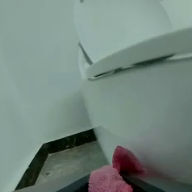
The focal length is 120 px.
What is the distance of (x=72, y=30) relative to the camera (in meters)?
0.72

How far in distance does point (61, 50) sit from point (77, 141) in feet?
1.95

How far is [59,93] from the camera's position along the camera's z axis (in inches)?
29.79

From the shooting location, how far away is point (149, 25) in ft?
1.37

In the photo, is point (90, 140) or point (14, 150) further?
point (90, 140)

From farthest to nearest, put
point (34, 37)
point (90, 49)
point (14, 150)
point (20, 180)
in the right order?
point (34, 37) > point (14, 150) > point (20, 180) > point (90, 49)

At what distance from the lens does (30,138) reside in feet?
2.37

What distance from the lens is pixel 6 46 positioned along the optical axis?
2.329 ft

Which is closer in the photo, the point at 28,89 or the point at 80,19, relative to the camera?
the point at 80,19

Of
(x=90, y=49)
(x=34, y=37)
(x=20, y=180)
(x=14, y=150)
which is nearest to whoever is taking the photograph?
(x=90, y=49)

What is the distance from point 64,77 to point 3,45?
0.48 meters

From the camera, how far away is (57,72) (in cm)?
74.3

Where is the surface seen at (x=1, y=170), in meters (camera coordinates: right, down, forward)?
(-0.415, 0.300, 0.396)

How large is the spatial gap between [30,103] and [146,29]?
76.5 cm

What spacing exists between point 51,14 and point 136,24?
566 mm

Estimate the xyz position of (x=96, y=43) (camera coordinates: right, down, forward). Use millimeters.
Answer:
(-1, -179, 403)

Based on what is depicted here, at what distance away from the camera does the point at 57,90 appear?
2.476ft

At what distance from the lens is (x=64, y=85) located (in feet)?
2.47

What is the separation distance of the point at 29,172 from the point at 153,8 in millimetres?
960

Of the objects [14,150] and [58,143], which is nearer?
[14,150]

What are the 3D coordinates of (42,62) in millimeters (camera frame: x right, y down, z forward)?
(-333, -212, 736)

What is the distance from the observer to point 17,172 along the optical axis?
0.48 meters

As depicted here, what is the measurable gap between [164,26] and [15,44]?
84.1 centimetres
